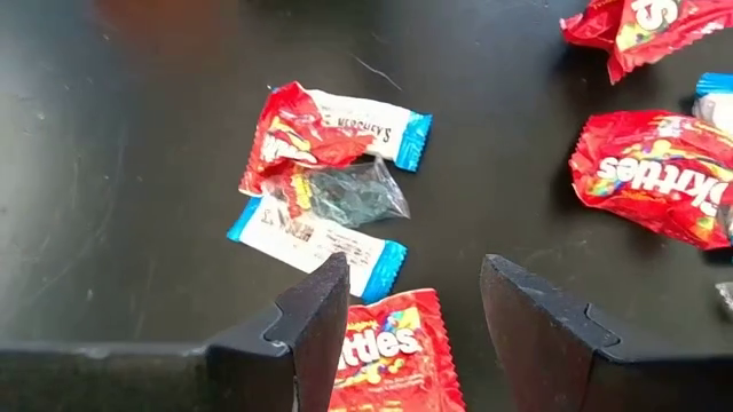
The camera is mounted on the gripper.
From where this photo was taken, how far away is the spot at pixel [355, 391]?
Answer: The spot at pixel [355, 391] sits about 16.8 cm away.
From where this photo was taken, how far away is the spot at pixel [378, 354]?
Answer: The spot at pixel [378, 354] sits about 17.1 cm away.
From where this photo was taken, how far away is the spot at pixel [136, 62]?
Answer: The spot at pixel [136, 62] sits about 25.1 cm away.
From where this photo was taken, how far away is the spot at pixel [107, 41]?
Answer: The spot at pixel [107, 41] sits about 26.1 cm away.
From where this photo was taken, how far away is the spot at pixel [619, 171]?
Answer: The spot at pixel [619, 171] sits about 16.6 cm away.
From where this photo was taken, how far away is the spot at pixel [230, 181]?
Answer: The spot at pixel [230, 181] sits about 21.7 cm away.
